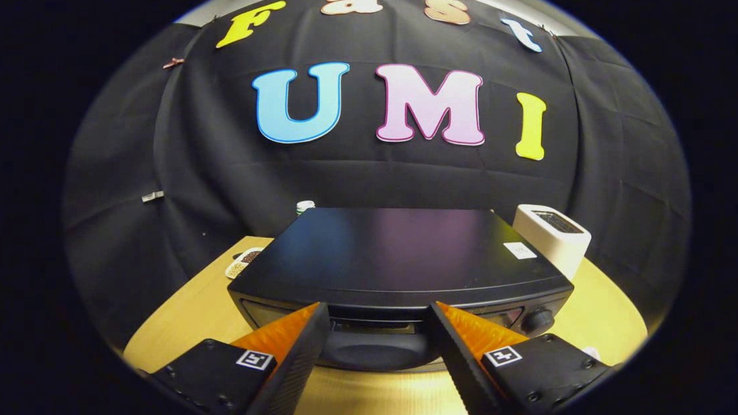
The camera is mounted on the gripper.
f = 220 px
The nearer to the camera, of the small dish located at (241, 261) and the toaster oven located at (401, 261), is the toaster oven.
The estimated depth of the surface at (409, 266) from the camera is 19 cm.
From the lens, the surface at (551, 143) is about 64 cm away.
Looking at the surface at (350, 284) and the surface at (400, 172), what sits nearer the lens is the surface at (350, 284).
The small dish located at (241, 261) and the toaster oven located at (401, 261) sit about 48 cm from each other.
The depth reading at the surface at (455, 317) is 11 cm.
